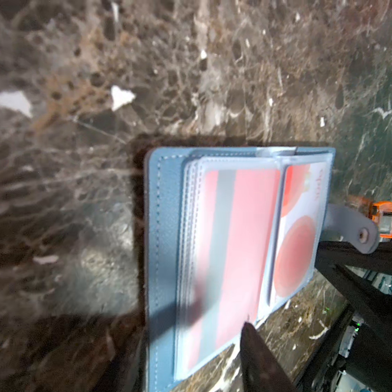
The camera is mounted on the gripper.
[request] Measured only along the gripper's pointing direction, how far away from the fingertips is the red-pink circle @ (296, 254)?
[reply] around 0.064 meters
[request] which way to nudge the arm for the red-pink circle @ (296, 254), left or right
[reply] right
